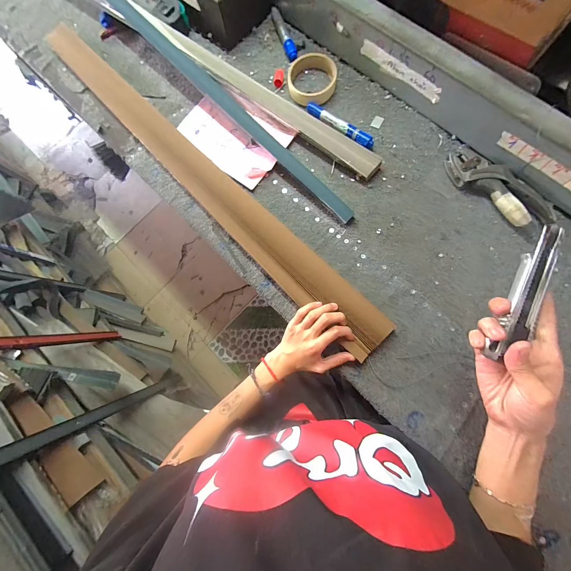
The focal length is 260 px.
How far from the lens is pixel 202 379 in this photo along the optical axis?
1.195m

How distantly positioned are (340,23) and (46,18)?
2.133 feet

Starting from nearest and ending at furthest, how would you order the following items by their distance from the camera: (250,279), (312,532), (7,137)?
(312,532), (250,279), (7,137)

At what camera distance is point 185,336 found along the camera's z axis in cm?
137.3

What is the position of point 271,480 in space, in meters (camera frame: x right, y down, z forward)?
(-0.011, 0.155, 0.205)

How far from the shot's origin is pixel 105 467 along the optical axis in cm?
53.2

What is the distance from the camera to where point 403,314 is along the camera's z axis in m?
0.399

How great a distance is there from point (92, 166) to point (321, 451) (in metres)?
2.082

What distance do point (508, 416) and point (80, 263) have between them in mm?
1632

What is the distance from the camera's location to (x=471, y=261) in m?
0.399

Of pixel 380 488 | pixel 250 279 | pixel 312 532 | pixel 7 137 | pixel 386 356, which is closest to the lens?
pixel 312 532

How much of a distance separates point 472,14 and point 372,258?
0.380 meters

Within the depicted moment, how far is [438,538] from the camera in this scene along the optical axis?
0.183 meters

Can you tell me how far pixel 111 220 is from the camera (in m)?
1.562

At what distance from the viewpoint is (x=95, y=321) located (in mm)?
910

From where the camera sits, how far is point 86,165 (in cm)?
163.2

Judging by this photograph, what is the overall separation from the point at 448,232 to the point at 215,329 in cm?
120.1

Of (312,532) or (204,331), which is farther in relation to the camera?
(204,331)

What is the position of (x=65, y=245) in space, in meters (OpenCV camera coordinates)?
(-1.092, -0.197, 1.276)

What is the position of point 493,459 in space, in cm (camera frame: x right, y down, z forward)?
(22.9, 19.2, 28.4)

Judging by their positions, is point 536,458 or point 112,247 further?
point 112,247

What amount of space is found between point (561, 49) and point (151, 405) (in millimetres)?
1150

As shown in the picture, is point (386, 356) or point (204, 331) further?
point (204, 331)
